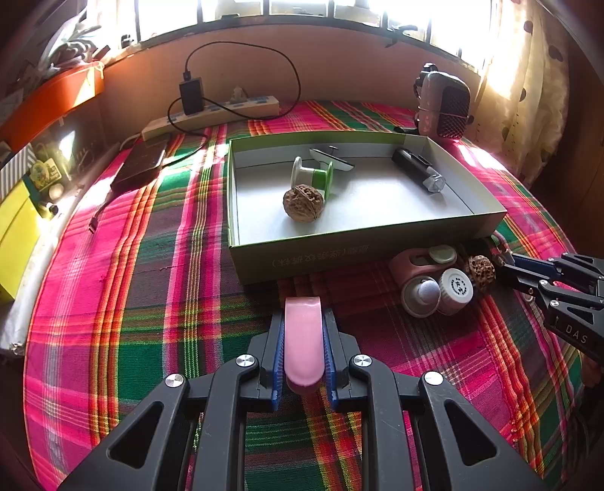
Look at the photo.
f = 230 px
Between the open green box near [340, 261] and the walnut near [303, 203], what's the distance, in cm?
4.9
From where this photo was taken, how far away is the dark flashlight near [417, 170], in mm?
215
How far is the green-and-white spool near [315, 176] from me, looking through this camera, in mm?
178
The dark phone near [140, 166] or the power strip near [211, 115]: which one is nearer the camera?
dark phone
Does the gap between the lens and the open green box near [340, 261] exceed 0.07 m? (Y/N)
Y
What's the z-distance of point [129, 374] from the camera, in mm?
99
